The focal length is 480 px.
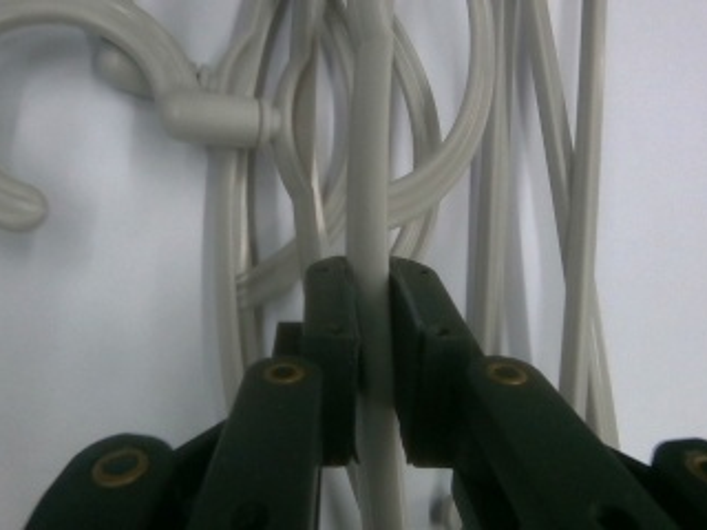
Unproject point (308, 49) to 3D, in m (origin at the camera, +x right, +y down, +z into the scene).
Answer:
(-0.015, -0.070, 0.155)

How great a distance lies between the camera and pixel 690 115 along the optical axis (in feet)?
0.845

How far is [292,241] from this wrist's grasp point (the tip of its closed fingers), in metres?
0.039

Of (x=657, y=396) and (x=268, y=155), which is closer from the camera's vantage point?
(x=268, y=155)

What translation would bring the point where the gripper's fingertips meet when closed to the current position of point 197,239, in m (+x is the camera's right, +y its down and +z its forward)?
(-0.046, -0.014, 0.022)

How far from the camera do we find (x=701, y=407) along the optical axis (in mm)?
224

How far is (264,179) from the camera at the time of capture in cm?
14.7

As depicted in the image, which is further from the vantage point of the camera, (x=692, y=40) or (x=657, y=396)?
(x=692, y=40)

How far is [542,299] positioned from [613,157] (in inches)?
3.26

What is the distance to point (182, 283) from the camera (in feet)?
0.431

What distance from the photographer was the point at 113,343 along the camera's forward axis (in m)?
0.121

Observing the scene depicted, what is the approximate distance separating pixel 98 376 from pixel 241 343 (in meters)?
0.037

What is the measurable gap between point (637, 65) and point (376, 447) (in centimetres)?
24.3

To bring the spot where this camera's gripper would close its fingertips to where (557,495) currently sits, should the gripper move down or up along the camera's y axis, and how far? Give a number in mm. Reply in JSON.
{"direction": "down", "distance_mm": 17}

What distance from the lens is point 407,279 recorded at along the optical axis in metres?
0.094

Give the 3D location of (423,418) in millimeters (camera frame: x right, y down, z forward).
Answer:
(11, 25, 78)

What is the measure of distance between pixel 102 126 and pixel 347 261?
8.2cm

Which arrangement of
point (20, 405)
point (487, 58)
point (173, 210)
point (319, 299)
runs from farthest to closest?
1. point (487, 58)
2. point (173, 210)
3. point (20, 405)
4. point (319, 299)

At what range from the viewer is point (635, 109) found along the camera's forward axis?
0.237 metres

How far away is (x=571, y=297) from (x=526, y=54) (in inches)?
4.07

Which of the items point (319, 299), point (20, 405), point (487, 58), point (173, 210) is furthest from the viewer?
point (487, 58)

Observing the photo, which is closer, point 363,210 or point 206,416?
point 363,210

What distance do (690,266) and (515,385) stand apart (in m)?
0.217

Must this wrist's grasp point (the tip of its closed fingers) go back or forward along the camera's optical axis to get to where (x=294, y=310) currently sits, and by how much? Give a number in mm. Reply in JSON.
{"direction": "forward", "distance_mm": 29}

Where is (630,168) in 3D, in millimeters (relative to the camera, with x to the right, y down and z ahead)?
(127, -44, 229)

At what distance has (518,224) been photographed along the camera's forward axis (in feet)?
0.630

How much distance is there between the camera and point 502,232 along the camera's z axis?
18.6cm
